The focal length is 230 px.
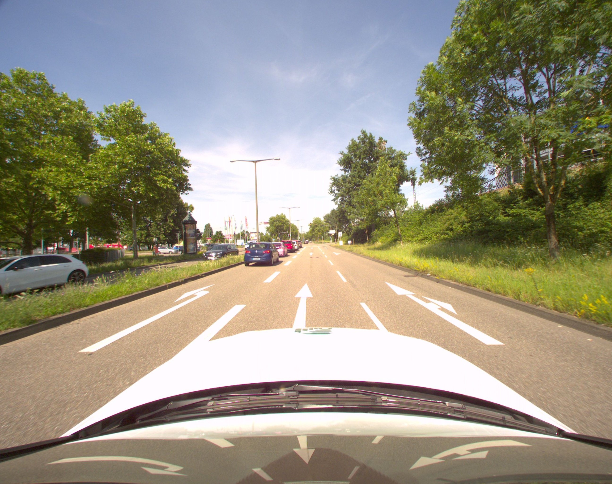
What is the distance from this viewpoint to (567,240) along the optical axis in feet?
32.7

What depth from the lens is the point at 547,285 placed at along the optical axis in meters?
4.74

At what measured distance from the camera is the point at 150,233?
222ft

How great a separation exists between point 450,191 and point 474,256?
3.49 m

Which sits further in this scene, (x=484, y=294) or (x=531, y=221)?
(x=531, y=221)

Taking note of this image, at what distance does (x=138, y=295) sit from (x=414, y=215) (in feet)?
110

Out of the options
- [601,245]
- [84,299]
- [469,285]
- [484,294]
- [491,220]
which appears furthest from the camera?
[491,220]

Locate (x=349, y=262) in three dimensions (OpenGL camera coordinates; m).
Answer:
(2.60, -1.44, -15.35)

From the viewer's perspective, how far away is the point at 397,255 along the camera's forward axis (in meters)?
14.1

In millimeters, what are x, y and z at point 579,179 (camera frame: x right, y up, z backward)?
(14509, 3243, -12351)

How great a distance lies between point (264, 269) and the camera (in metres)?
12.3

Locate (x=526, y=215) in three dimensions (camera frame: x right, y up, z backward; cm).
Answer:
(1379, 160, -1461)

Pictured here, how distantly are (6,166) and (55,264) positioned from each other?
373cm

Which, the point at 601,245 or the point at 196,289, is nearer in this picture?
the point at 196,289

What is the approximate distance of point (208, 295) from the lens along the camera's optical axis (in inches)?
255

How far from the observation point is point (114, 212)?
22.3 m

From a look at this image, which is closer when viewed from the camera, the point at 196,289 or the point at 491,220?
the point at 196,289

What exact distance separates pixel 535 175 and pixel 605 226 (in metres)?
3.33

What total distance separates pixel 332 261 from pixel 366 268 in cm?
489

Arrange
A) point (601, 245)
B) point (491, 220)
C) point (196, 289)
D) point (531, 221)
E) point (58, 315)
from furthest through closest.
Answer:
point (491, 220) > point (531, 221) > point (601, 245) > point (196, 289) > point (58, 315)

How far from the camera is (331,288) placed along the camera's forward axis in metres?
7.17

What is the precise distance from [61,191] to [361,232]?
1930 inches

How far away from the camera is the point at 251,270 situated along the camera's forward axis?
12022 mm
